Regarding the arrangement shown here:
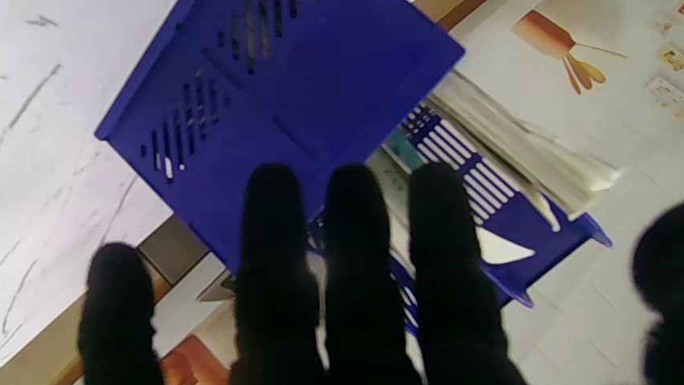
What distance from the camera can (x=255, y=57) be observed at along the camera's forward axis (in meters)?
0.218

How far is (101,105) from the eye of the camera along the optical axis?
25.1cm

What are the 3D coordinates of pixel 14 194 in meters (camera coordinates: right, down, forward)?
(-0.194, 0.001, 0.241)

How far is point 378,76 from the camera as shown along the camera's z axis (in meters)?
0.208

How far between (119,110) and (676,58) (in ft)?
2.593

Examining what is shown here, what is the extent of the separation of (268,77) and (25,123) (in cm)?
12.7

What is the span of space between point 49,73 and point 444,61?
18.5 centimetres

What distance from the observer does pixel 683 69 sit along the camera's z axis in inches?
27.80

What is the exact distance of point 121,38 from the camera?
0.227 metres

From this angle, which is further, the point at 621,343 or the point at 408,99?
the point at 621,343

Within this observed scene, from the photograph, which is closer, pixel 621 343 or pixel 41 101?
pixel 41 101

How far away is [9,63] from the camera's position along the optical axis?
181mm

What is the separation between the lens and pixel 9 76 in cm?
18.5

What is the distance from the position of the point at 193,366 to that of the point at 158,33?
45.0 centimetres

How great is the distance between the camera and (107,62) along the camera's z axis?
230 mm

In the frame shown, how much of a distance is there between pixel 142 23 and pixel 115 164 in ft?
0.395

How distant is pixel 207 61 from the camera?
224 millimetres

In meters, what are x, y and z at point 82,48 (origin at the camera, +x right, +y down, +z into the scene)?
(-0.128, -0.071, 0.210)

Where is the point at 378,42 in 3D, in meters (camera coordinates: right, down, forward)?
(0.016, -0.067, 0.207)

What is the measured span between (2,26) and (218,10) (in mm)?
94
